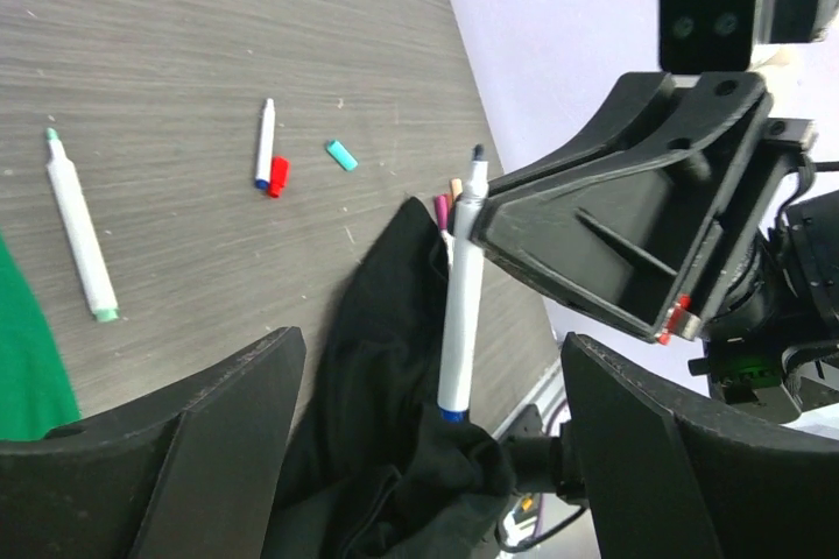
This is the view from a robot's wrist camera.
- Let me know the depth of the black cloth at (378, 478). [millimeters] Reply in plain English.
- From where the picture was taken, the black cloth at (378, 478) is about 337 mm away.
- With respect to the gripper, is the white pen at (62, 171) located on the left or on the right? Reply in plain English.
- For alignment with the white pen at (62, 171), the direction of travel is left.
- Robot, how far forward along the gripper's pointing direction is the white pen at (62, 171) from your fingertips, in millimeters? Reply in plain English.
- The approach depth from the fingertips to the white pen at (62, 171) is about 144 mm.
- Tell me whether the jaws would still fall short of the small red cap at (279, 165) once pushed 170 mm along their axis.
- Yes
